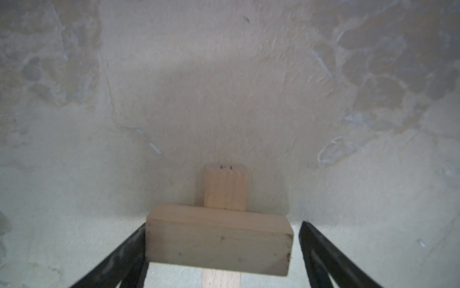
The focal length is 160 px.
The off-center distance of the plain tan brick at (218, 239) from the gripper centerline is 0.3 centimeters left.
The plain tan brick at (218, 239) has a depth from the camera of 8.0 centimeters.
